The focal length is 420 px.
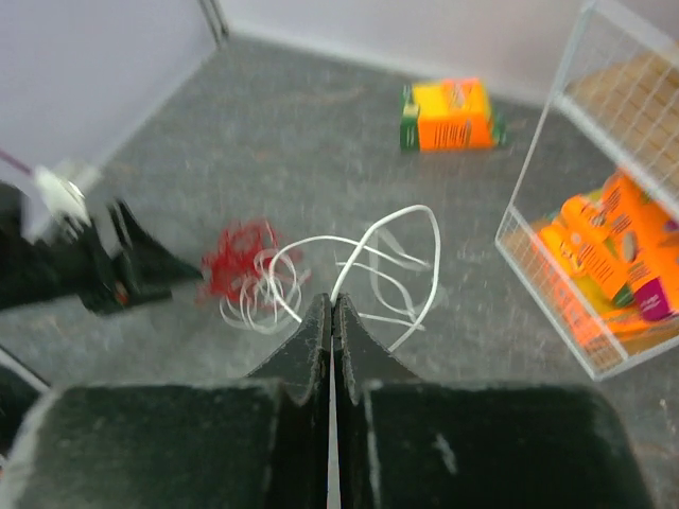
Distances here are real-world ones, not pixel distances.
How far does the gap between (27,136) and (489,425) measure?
84.5 centimetres

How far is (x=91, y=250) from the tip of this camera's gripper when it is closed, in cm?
34.3

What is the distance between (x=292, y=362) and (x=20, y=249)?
362mm

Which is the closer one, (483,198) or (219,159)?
(483,198)

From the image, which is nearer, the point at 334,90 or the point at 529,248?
the point at 529,248

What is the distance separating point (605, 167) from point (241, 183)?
0.53 meters

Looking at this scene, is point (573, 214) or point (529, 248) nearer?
point (573, 214)

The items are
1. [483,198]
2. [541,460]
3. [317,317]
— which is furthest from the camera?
[483,198]

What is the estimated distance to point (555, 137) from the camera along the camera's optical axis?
61.1 cm

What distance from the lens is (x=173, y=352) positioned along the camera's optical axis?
0.53 m

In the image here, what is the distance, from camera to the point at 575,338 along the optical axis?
17.88 inches

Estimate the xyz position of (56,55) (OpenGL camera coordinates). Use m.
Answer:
(-0.453, 0.322, -0.662)

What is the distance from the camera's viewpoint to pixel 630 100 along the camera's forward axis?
30.3cm

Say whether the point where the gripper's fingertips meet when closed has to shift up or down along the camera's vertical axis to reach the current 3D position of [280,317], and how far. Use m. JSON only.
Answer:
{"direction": "down", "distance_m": 0.062}

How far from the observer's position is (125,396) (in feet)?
0.11

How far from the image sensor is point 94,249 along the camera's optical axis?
0.40m

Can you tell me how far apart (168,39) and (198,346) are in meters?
0.64

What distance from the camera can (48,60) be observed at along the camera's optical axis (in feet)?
2.15

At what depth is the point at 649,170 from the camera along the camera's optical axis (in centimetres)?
27.6

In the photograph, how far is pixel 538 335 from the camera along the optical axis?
1.556 ft

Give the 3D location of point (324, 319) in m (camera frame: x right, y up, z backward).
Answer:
(-0.004, -0.018, -0.118)

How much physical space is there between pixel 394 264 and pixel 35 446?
20.65 inches

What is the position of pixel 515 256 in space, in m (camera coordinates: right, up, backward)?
(0.222, -0.001, -0.518)

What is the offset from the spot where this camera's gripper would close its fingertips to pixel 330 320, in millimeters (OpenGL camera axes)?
(0, -1, 25)

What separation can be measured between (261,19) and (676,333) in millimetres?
857

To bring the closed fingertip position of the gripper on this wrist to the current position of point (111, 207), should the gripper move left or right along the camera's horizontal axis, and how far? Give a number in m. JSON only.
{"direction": "left", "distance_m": 0.218}

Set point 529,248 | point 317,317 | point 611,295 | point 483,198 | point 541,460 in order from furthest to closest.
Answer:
1. point 483,198
2. point 529,248
3. point 611,295
4. point 317,317
5. point 541,460
